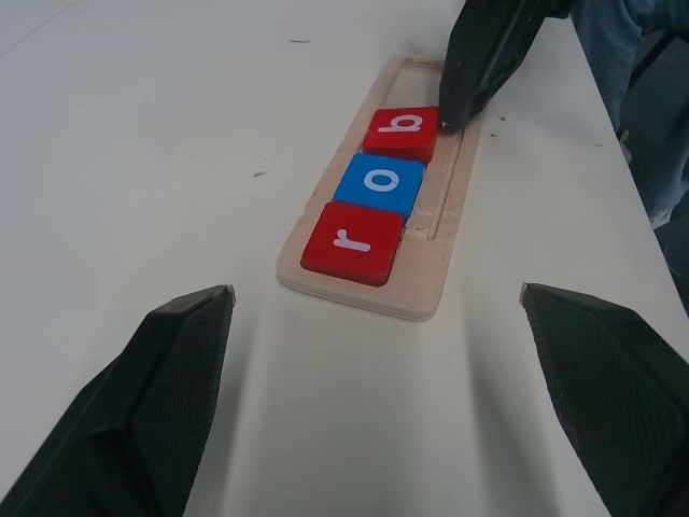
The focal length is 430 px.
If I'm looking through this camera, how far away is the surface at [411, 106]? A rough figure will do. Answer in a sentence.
The surface at [411, 106] has a depth from the camera of 217mm.
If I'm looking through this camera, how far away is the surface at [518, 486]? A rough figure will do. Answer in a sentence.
The surface at [518, 486] has a depth from the camera of 111mm.
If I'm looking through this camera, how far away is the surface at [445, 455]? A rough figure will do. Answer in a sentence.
The surface at [445, 455] has a depth from the camera of 117mm.
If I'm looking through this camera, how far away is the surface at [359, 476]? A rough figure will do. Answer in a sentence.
The surface at [359, 476] has a depth from the camera of 114mm.
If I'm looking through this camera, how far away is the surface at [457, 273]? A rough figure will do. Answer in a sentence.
The surface at [457, 273] has a depth from the camera of 154mm.
